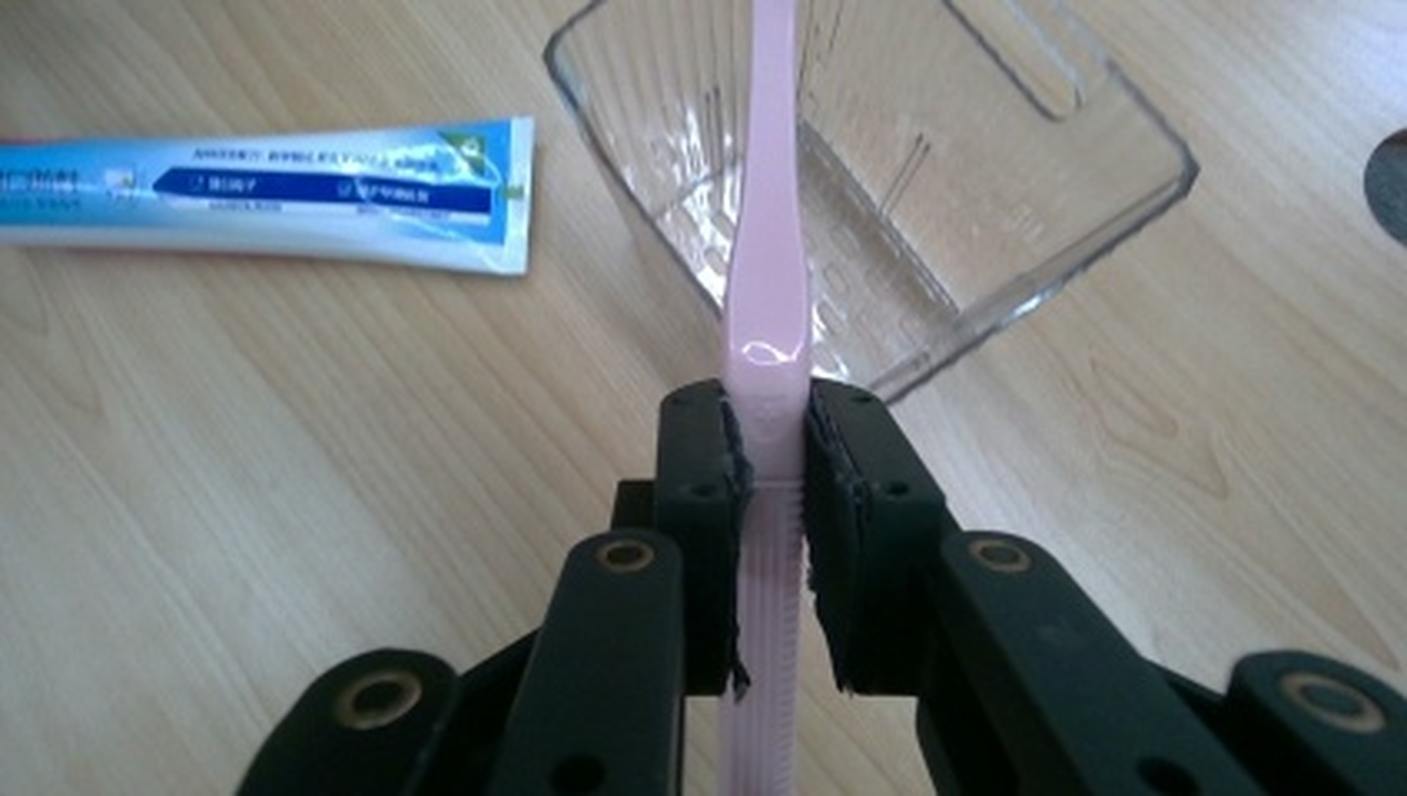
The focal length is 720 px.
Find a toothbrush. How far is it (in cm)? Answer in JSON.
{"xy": [768, 704], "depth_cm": 10.2}
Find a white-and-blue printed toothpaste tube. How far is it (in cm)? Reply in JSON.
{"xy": [413, 194], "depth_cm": 24.9}
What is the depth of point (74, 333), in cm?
26.9
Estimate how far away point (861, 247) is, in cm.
25.7
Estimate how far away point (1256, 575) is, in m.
0.235
